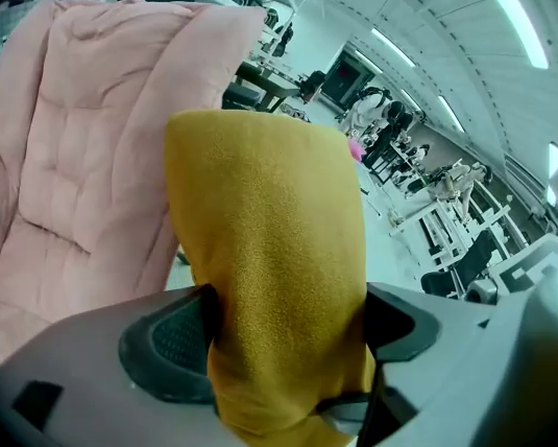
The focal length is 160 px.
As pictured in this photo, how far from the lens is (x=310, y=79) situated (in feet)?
11.276

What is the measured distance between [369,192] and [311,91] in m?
4.139

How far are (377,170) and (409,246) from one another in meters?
1.903

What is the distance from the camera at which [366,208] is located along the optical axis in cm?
195.0

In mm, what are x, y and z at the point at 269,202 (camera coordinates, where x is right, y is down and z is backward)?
(-4, -10, -73)

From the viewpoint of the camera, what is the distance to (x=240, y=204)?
73 mm

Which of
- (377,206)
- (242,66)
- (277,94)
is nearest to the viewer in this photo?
(242,66)

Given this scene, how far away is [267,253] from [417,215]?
8.311 feet

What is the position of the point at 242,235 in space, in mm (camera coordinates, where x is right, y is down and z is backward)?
(-17, 6, -72)

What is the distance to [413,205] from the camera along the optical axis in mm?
1871

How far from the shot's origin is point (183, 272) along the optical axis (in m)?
0.657

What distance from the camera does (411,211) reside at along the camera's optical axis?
190.0 centimetres

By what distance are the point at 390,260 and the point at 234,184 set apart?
2096 millimetres

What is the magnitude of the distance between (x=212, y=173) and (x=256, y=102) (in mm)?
368

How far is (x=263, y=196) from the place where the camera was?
2.86 inches

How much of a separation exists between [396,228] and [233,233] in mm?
2492

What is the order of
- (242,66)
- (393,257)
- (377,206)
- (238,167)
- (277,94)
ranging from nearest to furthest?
(238,167)
(242,66)
(277,94)
(393,257)
(377,206)

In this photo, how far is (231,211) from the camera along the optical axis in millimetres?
73

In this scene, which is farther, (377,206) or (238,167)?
(377,206)

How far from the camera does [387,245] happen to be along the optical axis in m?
1.746

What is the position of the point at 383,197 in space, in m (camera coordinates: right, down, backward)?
(1.953, -0.455, -2.582)

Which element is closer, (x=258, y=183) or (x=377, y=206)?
(x=258, y=183)

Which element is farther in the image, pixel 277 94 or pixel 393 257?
pixel 393 257
